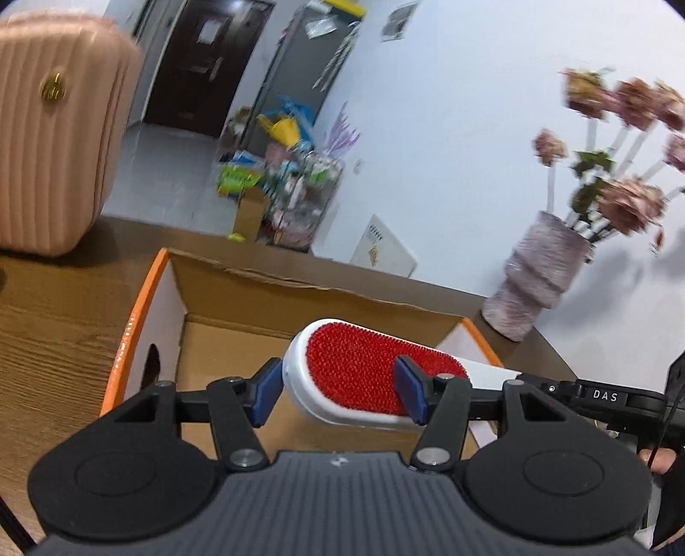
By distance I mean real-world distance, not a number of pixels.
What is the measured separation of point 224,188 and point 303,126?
0.802 m

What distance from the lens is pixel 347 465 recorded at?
57 mm

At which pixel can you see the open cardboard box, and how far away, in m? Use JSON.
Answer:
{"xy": [240, 329], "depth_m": 0.285}

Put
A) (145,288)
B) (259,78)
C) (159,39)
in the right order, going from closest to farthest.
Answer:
(145,288)
(159,39)
(259,78)

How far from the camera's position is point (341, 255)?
5.516ft

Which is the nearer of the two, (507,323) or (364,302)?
(364,302)

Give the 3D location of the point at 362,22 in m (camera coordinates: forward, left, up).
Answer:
(2.048, -0.179, 2.267)

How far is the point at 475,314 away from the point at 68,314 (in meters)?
0.615

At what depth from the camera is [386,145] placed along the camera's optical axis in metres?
1.477

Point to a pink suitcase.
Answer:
[47, 137]

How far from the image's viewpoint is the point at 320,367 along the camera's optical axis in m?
0.133

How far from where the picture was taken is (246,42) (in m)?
3.110

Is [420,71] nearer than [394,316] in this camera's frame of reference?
No

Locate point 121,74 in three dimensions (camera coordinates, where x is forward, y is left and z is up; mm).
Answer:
(193, 204, 197)

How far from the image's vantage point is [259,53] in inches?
128.12

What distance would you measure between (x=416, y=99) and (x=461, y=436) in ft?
5.146

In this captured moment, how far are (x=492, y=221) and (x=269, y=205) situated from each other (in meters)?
1.608

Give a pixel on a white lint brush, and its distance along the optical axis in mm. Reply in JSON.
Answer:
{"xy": [364, 377], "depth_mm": 140}

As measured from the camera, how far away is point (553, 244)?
1.476ft

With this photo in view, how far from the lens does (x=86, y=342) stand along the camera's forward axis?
0.193 meters
